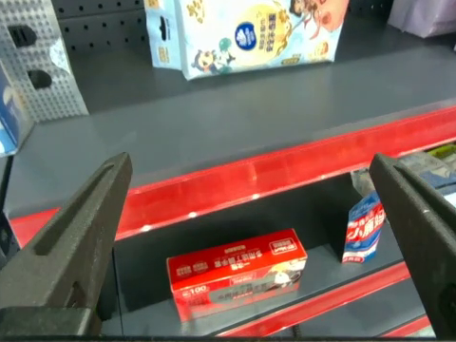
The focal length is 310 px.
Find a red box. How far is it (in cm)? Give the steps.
Position in the image: (235, 275)
Opposite edges: (171, 292), (305, 251)
Size in pixels = √((305 − 171)² + (292 − 251)²) = 140 px
Actual size ≈ 23.9 cm
Depth = focal length × actual size / size in pixels = 310 × 23.9 / 140 = 52.9 cm
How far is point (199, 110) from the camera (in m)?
0.340
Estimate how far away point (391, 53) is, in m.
0.445
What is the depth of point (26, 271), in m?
0.073
